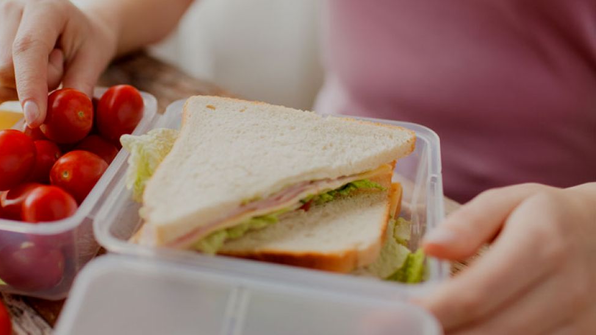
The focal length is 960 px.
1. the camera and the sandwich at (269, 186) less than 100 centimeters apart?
Yes.
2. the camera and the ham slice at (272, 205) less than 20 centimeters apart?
No.
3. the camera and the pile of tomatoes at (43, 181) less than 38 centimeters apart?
No.
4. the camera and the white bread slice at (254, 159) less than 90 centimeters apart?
Yes.
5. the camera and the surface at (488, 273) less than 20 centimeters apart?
No.
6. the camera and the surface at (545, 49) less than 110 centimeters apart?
Yes.
